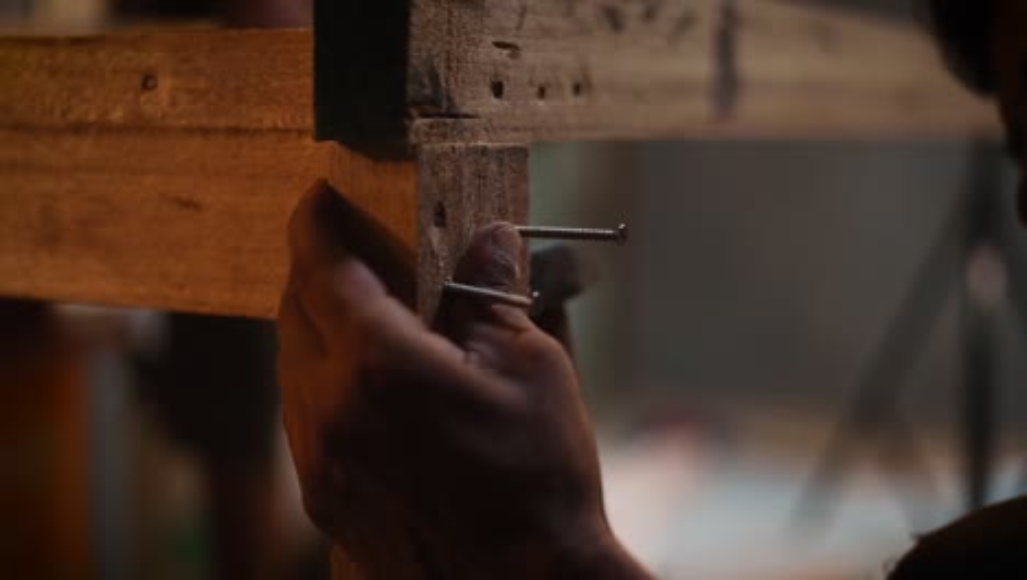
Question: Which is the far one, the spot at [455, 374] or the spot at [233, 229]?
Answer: the spot at [233, 229]

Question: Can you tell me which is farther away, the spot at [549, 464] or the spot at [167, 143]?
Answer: the spot at [167, 143]

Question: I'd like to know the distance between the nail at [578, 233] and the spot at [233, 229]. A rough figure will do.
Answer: 15 cm

